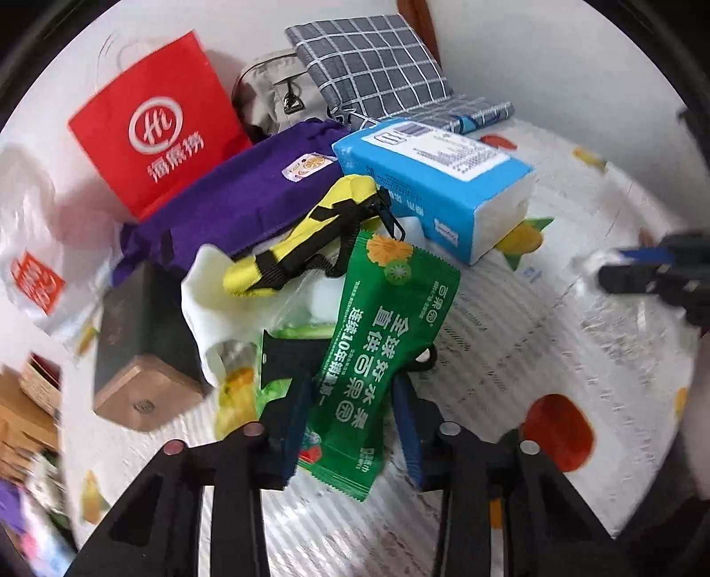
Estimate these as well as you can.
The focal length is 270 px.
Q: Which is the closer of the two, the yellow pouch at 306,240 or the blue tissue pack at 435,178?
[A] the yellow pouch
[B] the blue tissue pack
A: A
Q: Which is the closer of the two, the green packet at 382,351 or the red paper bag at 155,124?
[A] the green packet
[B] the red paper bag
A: A
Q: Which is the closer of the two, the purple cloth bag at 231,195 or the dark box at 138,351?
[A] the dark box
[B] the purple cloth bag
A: A
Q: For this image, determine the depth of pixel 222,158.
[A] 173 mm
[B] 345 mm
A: B
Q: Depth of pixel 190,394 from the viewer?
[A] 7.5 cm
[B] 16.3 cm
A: B
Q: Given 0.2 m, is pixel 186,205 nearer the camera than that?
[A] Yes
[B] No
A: B
